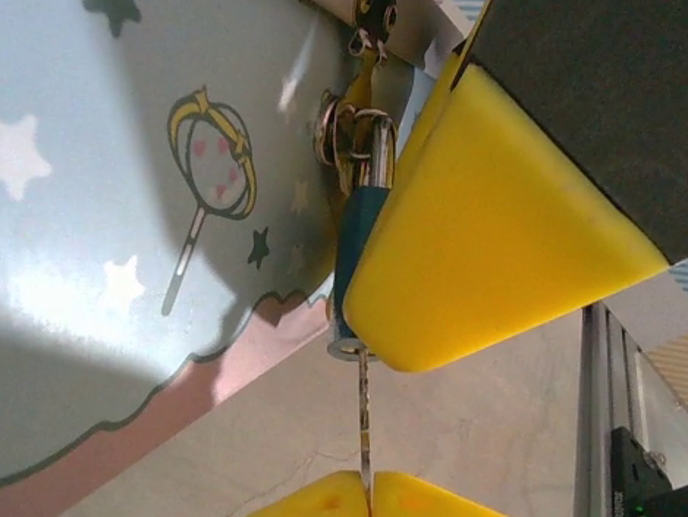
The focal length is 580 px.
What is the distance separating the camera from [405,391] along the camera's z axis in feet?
0.948

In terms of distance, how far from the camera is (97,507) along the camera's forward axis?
15.9cm

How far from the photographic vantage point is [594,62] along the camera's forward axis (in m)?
0.070

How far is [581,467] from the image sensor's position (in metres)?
0.377

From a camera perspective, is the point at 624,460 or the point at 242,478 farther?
the point at 624,460

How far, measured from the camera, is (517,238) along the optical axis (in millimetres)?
76

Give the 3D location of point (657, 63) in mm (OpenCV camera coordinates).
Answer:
(37, -23, 67)

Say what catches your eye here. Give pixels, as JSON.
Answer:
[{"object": "key", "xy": [364, 431]}, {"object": "padlock", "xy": [357, 244]}]

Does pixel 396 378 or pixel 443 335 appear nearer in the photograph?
pixel 443 335

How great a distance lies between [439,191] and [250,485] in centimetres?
15.4

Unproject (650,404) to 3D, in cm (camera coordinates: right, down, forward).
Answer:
(30.4, 14.5, 55.0)

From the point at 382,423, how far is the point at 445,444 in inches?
1.79

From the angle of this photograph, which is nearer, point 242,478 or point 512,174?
point 512,174

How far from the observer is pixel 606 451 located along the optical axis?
1.363 ft

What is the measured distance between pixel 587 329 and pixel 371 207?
0.517 meters

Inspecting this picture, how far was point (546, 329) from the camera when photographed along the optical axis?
0.473 m

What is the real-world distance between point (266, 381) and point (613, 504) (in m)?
0.282

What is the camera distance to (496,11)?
0.071m
